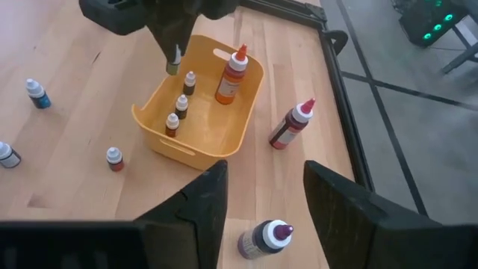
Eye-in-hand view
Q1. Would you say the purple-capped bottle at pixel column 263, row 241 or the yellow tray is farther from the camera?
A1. the yellow tray

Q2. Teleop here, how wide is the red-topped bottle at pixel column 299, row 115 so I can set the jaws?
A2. 32 millimetres

